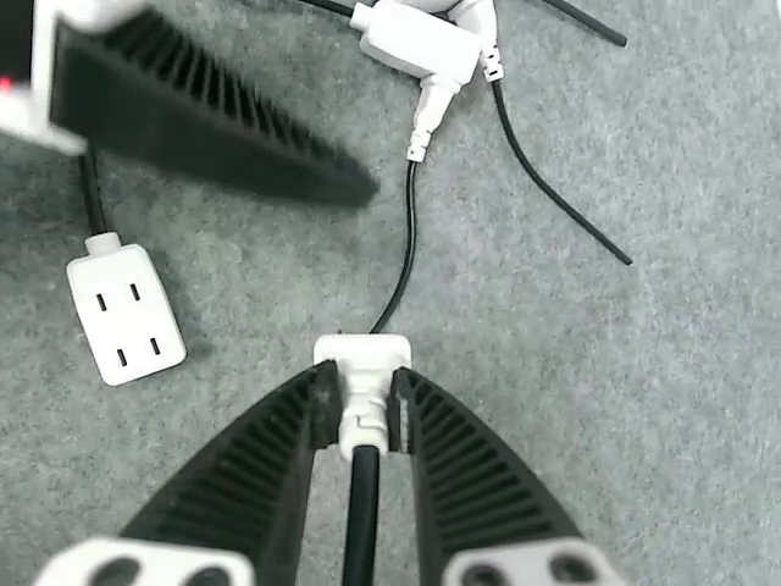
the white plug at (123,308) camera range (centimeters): 21
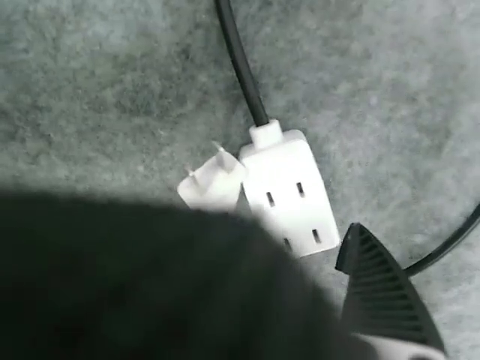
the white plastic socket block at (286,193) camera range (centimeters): 13
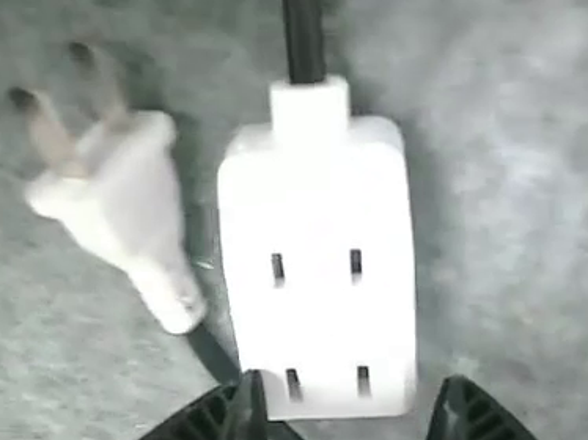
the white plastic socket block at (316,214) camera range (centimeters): 10
